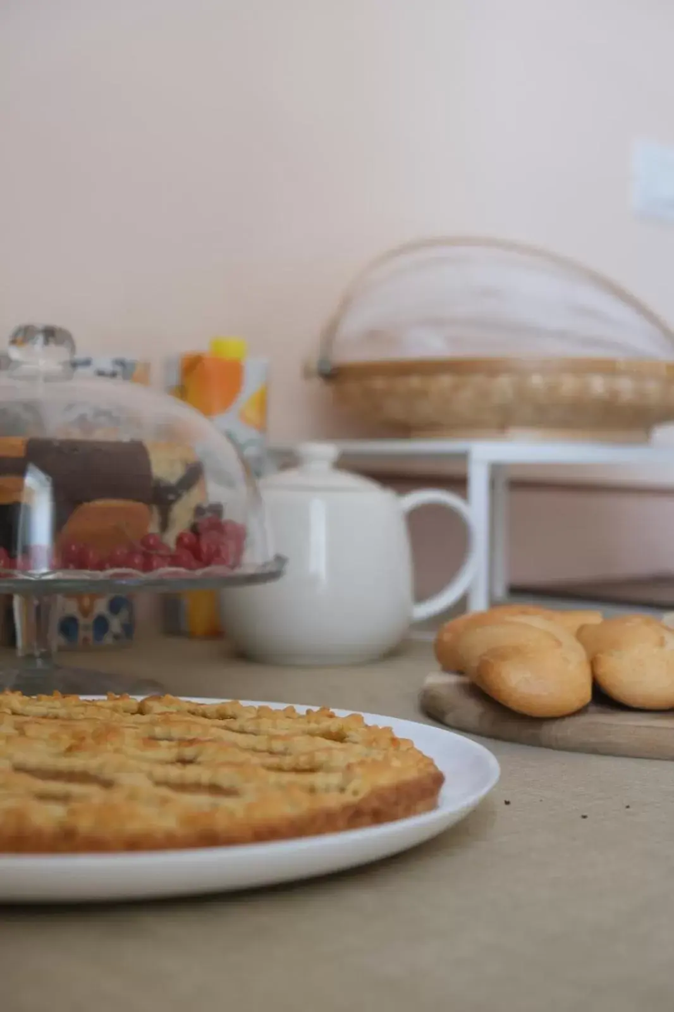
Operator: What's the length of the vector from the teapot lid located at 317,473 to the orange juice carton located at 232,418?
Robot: 0.13 meters.
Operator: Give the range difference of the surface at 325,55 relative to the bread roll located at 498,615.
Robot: 0.48 meters.
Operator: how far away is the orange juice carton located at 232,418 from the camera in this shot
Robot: 1.51 meters.
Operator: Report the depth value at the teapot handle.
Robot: 1.46 meters.
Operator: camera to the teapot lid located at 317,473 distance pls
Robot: 1.41 meters.
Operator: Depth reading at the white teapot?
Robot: 1.38 meters.
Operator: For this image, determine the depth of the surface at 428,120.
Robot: 1.81 meters.
